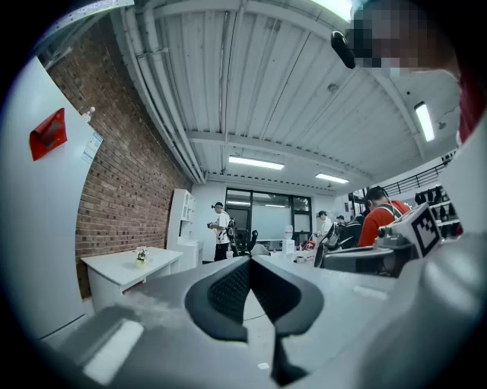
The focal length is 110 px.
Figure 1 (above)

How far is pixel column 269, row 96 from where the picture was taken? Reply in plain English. Pixel column 269, row 96 sits 1.24 m from the camera.
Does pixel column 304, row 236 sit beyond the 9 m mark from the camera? no
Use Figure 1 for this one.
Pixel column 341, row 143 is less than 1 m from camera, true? no
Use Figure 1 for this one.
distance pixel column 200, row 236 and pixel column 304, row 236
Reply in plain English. The real-world distance between pixel column 200, row 236 and pixel column 304, row 236 is approximately 3.85 m.
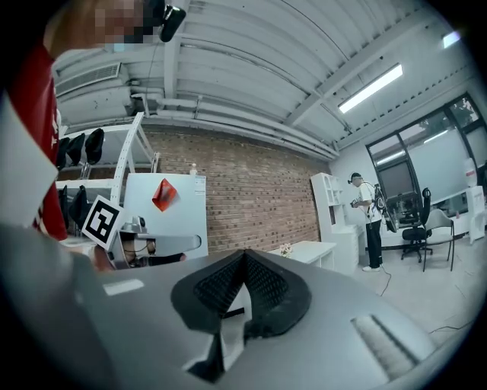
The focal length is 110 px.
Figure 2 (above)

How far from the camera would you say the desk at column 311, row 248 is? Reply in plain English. The picture puts the desk at column 311, row 248 at a depth of 1.24 m.
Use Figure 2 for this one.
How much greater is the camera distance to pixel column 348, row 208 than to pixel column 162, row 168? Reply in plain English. The extra depth of pixel column 348, row 208 over pixel column 162, row 168 is 1.09 m.
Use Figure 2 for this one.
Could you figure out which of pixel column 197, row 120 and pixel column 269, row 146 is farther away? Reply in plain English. Comparing pixel column 197, row 120 with pixel column 269, row 146, the object at greater depth is pixel column 269, row 146.
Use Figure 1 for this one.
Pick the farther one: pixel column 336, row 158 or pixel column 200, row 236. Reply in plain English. Of pixel column 336, row 158 and pixel column 200, row 236, the more remote from the camera is pixel column 200, row 236.
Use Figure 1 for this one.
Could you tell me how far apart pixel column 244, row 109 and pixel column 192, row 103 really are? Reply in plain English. The direct distance between pixel column 244, row 109 and pixel column 192, row 103 works out to 0.79 m.
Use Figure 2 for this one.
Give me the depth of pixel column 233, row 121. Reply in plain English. The distance from the camera to pixel column 233, row 121 is 1.40 m.
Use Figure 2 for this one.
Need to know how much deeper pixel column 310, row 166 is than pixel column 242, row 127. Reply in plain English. The depth of pixel column 310, row 166 minus the depth of pixel column 242, row 127 comes out to 0.80 m.
